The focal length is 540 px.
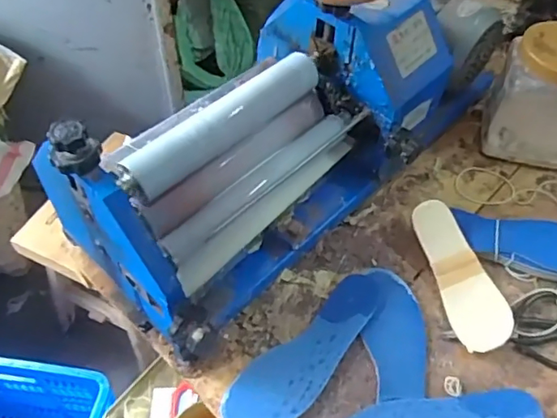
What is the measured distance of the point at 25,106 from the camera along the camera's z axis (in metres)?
1.262

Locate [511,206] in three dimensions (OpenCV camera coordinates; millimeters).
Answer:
(330, -4, 767)

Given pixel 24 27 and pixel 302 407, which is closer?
pixel 302 407

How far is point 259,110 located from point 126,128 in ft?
2.773

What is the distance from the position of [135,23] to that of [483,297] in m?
0.862

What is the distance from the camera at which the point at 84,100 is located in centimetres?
131.4

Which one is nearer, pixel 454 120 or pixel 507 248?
pixel 507 248

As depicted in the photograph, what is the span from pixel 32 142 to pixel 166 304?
92.9 centimetres

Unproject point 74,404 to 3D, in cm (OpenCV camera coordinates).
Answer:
(-43.4, 41.5, 116.2)

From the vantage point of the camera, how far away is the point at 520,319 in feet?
2.139

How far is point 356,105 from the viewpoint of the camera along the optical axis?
67.5 centimetres

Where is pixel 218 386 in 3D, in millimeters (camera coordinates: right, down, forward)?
(-66, 196, 602)

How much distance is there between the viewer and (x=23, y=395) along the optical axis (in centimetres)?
112.9

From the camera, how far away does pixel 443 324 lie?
0.651 m

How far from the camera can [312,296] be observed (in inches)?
26.39

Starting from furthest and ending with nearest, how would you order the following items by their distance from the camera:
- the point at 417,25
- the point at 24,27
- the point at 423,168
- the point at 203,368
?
the point at 24,27 → the point at 423,168 → the point at 417,25 → the point at 203,368

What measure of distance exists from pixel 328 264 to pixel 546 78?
37.4 cm

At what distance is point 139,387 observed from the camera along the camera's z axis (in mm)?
951

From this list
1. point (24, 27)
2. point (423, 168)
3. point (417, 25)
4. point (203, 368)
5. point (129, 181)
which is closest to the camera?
point (129, 181)

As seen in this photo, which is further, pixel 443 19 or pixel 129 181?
pixel 443 19

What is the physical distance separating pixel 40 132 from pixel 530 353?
3.772 ft

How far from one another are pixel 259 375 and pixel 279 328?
0.059 meters

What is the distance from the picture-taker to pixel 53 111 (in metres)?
1.298
